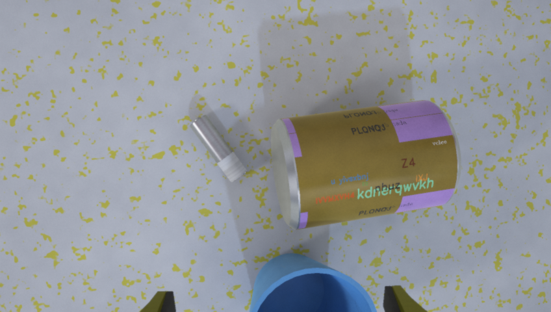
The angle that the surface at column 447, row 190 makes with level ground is 37 deg.
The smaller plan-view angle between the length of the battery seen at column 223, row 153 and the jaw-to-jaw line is 56 deg.
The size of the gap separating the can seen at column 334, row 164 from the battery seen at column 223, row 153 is 19 millimeters.
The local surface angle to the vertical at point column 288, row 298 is 90 deg.
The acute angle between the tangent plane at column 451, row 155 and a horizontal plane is 1 deg.
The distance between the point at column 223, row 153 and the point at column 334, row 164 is 87 millimeters.
